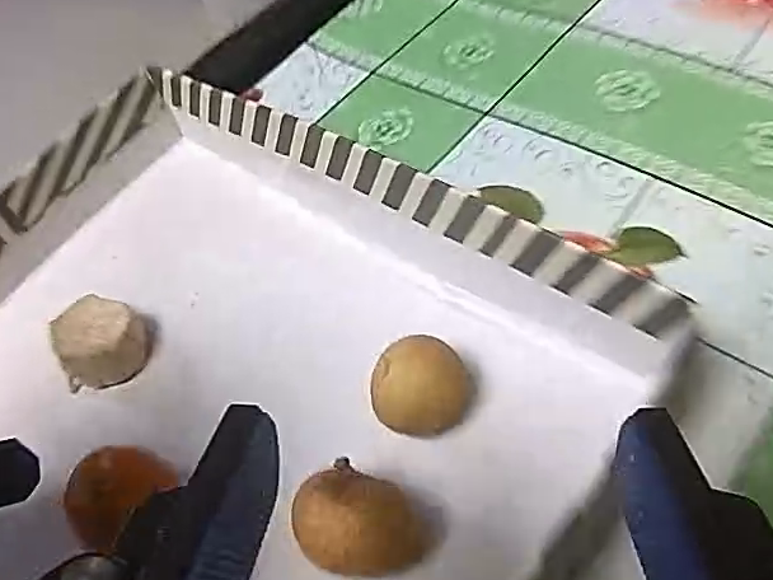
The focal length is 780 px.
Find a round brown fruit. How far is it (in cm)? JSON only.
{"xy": [418, 388], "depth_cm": 18.2}
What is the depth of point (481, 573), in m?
0.167
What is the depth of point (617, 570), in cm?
16.3
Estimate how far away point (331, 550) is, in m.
0.159
